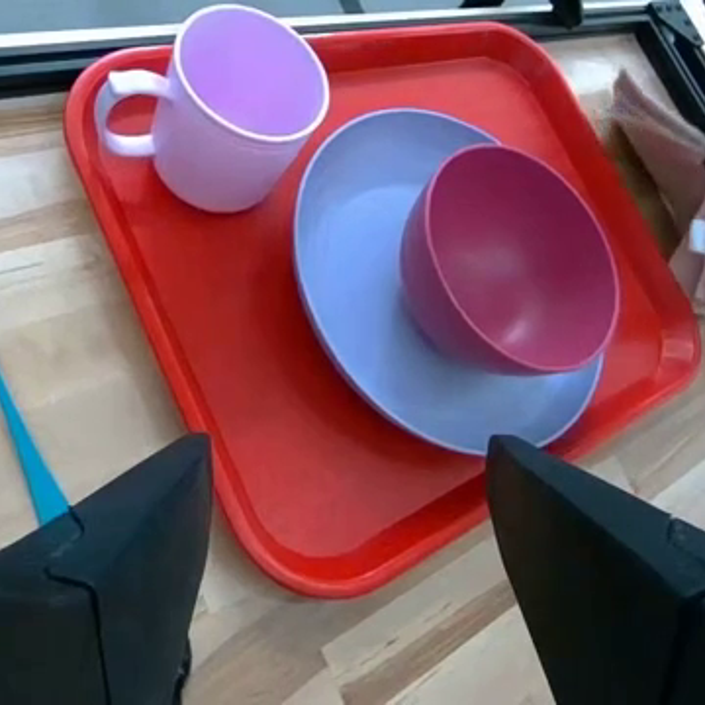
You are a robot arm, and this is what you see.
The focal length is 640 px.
Prompt: Say the robot moves its gripper 55 cm forward in the direction it's pointing. Would the fingertips end up short of where they'd be level with the tray at column 347, row 498? Return a boolean.
Response: False

Prompt: Pick the tray at column 347, row 498 as your reference: is the pale pink plastic mug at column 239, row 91 to the left or to the right in the frame?
Response: Left

Prompt: up or down in the image to move the gripper toward the tray at column 347, row 498?
Response: Down

Prompt: In image coordinates, must the pale pink plastic mug move up or down to reach the tray at column 347, row 498?
Response: Down

Prompt: do the fingertips overshoot the pale pink plastic mug when the gripper goes 60 cm forward? Return a boolean.
Response: True

